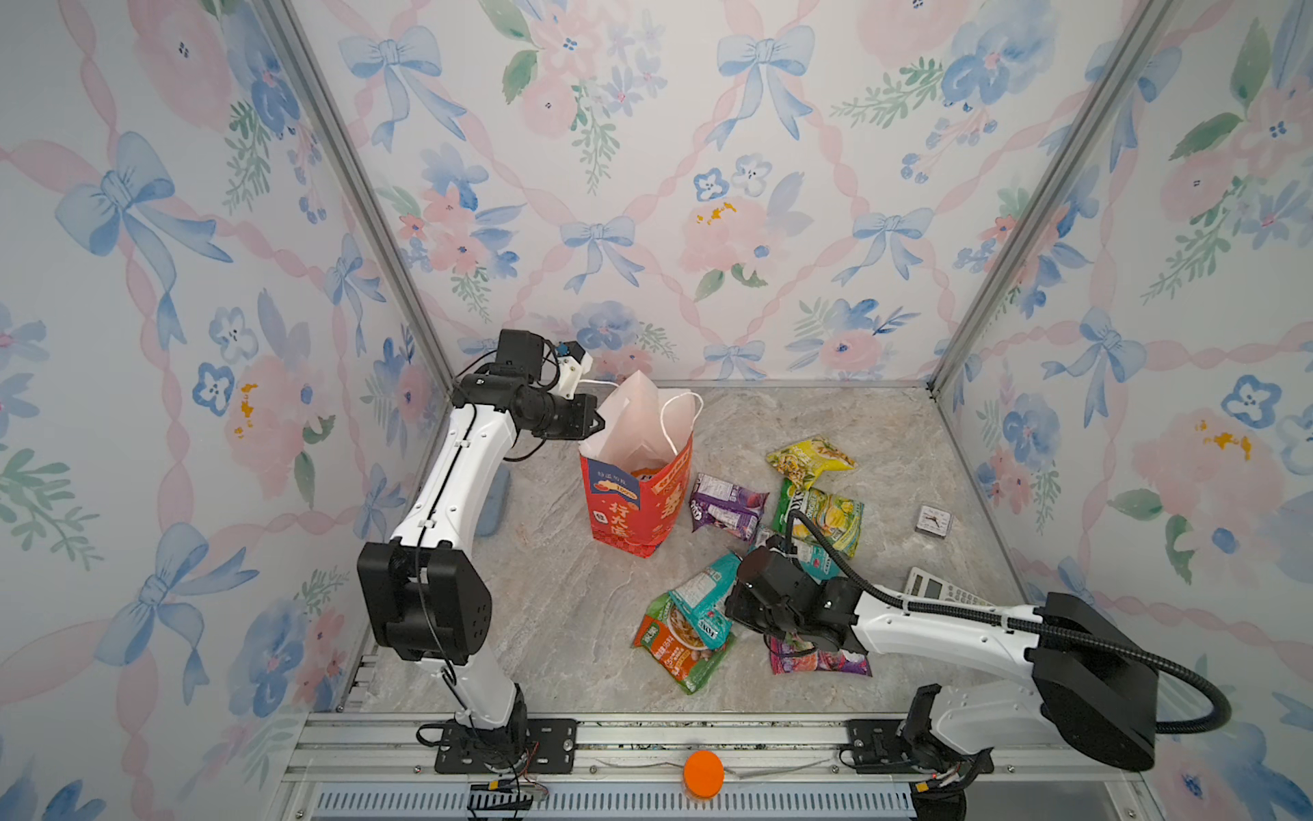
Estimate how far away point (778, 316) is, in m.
1.123
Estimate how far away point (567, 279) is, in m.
1.060
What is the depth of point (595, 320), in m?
1.138
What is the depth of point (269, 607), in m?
0.698
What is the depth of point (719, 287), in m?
1.075
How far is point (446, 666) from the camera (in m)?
0.516
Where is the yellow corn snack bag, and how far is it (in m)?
(803, 463), 1.043 m
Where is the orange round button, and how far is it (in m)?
(704, 774), 0.659 m
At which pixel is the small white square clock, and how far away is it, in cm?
(931, 522), 97.2 cm
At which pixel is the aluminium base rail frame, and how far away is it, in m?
(629, 765), 0.742 m
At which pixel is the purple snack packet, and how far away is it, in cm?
(730, 508), 97.1 cm
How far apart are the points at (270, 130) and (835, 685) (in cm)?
116.2
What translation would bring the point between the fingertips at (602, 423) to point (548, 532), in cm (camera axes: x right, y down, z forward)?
-12.2, 20.6, 14.3
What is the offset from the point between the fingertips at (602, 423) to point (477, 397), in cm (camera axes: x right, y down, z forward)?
-11.1, -2.4, -25.8
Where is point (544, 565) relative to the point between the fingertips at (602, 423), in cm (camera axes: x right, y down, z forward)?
-11.7, 25.8, 9.7
